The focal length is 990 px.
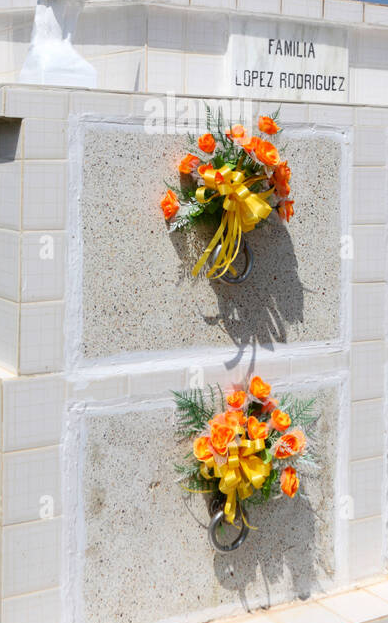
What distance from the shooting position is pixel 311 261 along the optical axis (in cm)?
479

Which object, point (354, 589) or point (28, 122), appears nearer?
point (28, 122)

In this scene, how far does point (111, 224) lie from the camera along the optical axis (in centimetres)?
414

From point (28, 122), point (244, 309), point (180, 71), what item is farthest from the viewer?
point (180, 71)

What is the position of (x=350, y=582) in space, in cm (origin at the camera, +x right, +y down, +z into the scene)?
(77, 131, 511)

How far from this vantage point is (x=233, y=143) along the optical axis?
423 centimetres

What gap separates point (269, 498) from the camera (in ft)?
15.2

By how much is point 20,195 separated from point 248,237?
113 cm

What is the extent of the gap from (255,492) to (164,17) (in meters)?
3.02

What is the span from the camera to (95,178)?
161 inches

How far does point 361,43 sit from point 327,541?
11.5 feet

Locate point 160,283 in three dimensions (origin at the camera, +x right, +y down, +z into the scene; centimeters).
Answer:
(-15, -12, 433)

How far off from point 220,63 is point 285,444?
110 inches

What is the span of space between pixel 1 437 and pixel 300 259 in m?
1.64

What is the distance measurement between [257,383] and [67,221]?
3.81ft

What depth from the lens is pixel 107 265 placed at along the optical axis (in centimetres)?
417

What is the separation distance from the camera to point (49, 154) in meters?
3.94

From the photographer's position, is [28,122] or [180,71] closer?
[28,122]

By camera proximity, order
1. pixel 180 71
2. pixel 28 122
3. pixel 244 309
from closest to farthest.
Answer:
1. pixel 28 122
2. pixel 244 309
3. pixel 180 71

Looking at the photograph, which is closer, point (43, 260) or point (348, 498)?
point (43, 260)

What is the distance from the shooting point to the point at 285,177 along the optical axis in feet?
14.2

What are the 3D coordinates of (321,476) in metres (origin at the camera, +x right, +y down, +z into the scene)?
(0.62, 0.79, 4.97)

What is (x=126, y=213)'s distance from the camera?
13.7ft
